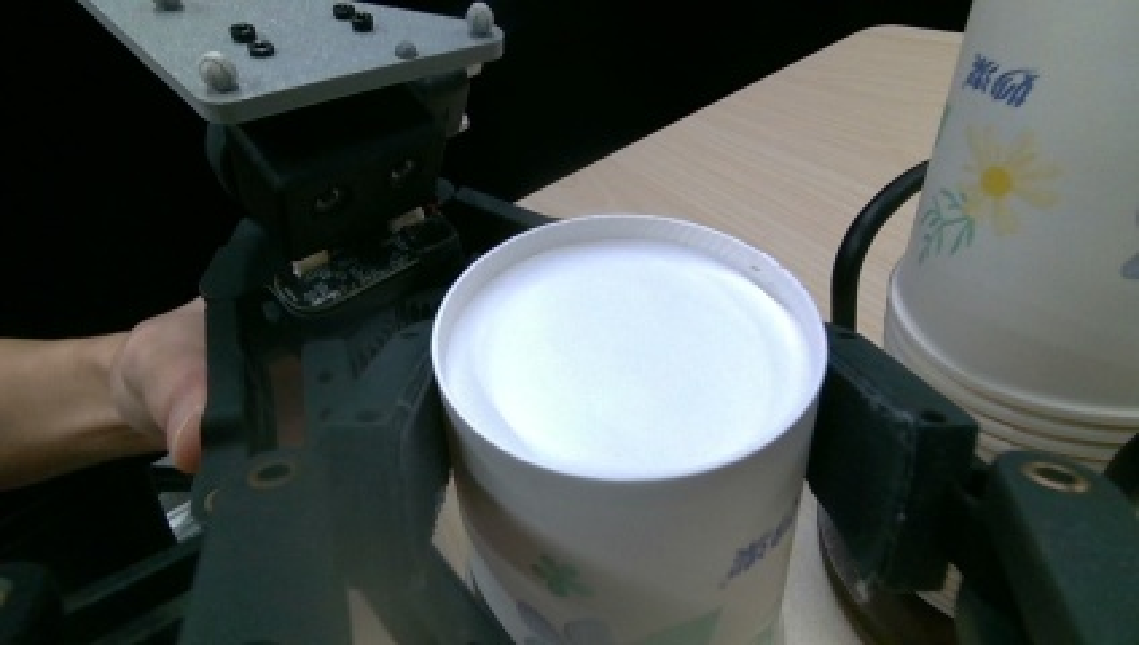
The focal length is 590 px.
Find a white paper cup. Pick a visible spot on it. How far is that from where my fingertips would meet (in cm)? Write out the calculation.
Where the fingertips would meet: at (614, 355), depth ≈ 11.2 cm
White paper cup: at (629, 342), depth ≈ 7.6 cm
Ahead = object depth - fingertip depth = 7.6 - 11.2 = -3.6 cm
Right of the fingertips ≈ -0.1 cm
Down from the fingertips ≈ -0.4 cm
Distance = √(ahead² + right² + down²) = √((-3.6)² + (-0.1)² + (-0.4)²) = 3.6 cm
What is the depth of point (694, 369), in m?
0.073
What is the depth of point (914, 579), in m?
0.073
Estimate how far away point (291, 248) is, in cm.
13.6
